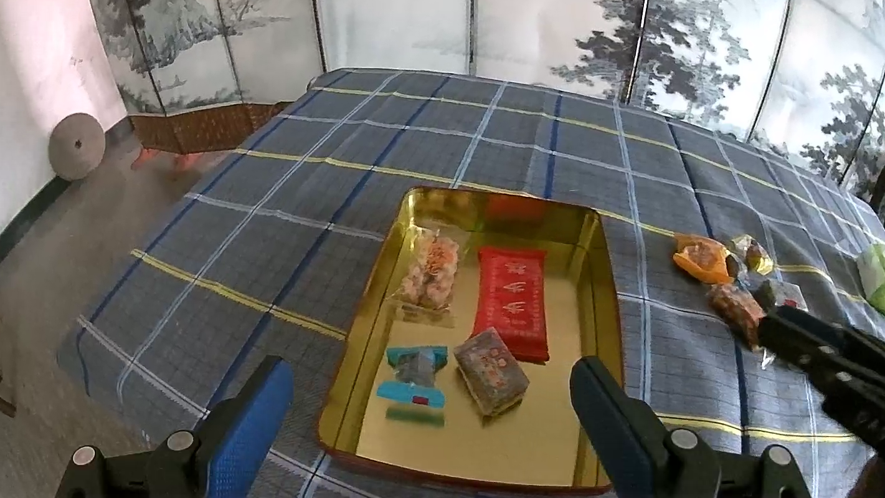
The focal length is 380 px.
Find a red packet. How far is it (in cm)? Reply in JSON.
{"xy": [512, 277], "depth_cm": 30.6}
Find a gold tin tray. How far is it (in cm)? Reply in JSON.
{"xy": [535, 446], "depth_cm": 22.7}
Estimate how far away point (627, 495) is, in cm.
6.6
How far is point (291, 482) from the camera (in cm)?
20.7
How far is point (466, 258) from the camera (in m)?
0.343
